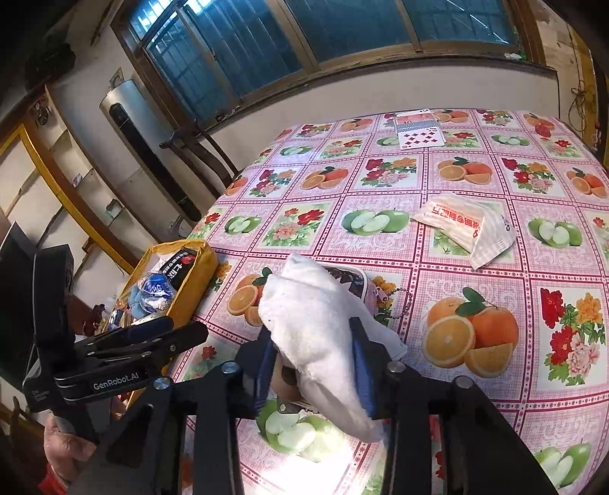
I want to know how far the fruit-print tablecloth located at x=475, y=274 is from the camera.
0.187m

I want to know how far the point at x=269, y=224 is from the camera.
0.385m

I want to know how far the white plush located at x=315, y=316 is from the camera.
0.107m

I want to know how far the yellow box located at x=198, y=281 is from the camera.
0.323m

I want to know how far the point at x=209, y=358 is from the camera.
0.254m

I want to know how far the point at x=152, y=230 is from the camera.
1.840m

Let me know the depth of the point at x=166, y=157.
1.520m

